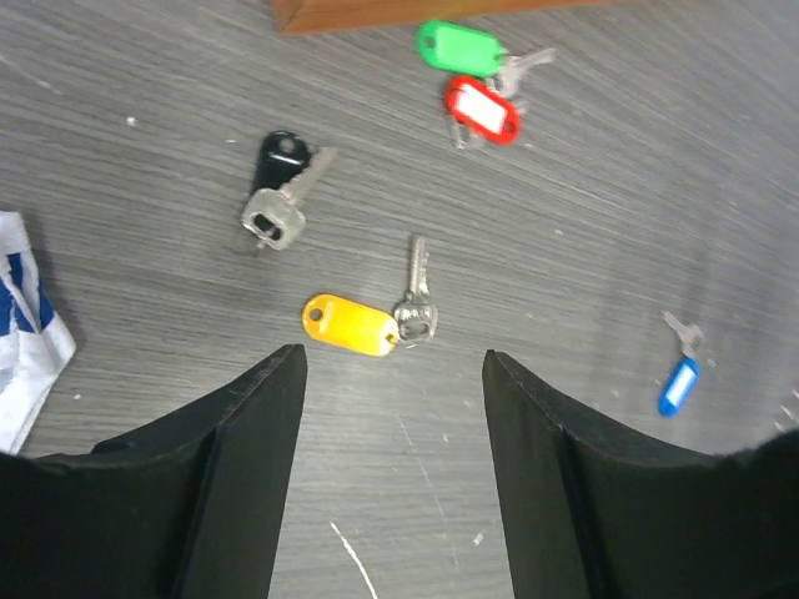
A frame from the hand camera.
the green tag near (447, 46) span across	0.02 m
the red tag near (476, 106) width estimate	0.02 m
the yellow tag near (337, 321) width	0.02 m
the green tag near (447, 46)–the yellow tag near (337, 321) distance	0.14 m
